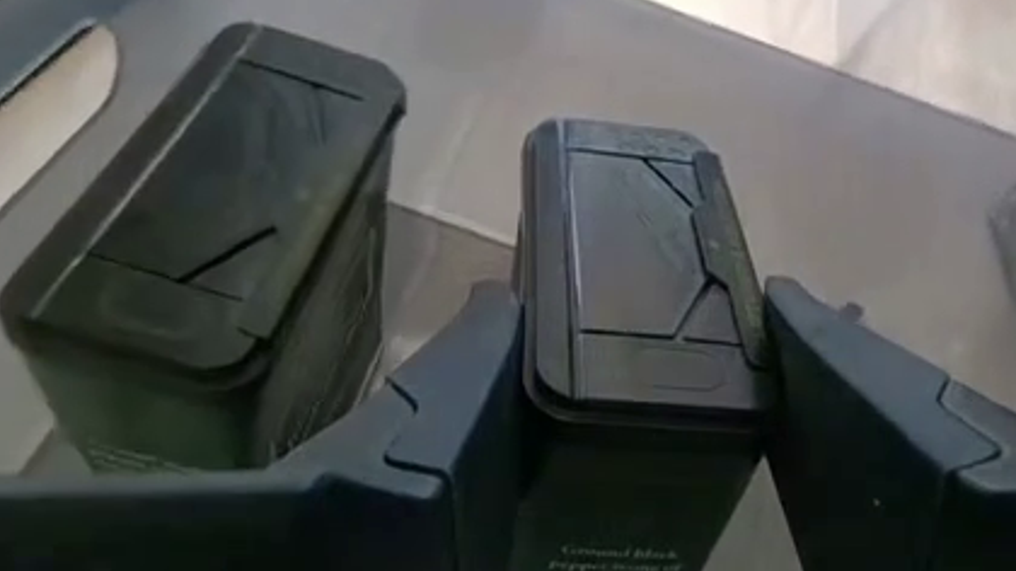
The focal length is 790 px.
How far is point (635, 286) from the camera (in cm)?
9.8
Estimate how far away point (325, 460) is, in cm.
6.1
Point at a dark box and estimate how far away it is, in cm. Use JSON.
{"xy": [187, 301], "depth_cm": 9.1}
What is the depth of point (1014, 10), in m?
0.37
